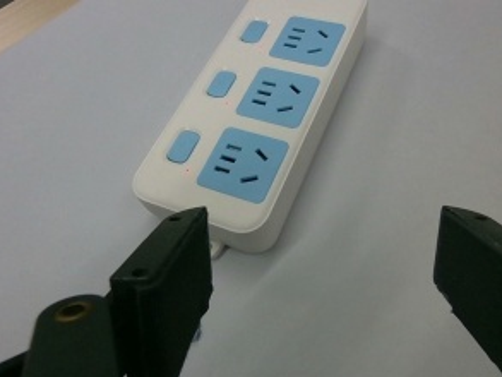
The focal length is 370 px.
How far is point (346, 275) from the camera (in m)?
0.18
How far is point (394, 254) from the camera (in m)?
0.18
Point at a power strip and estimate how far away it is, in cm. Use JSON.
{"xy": [262, 120], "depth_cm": 18.2}
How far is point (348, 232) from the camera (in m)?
0.18
